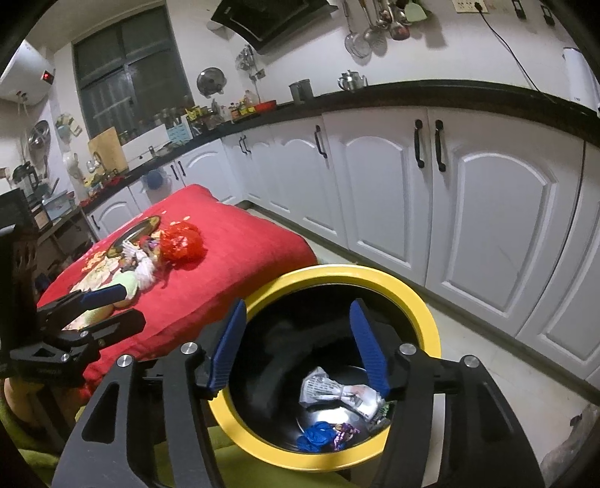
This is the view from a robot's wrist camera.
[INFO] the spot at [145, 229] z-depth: 50.3 centimeters
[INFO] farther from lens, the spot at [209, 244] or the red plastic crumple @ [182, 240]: the spot at [209, 244]
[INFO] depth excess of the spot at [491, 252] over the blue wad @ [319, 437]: 13.7 centimeters
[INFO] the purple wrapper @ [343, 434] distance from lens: 28.6 centimeters
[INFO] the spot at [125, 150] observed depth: 158.3 centimeters
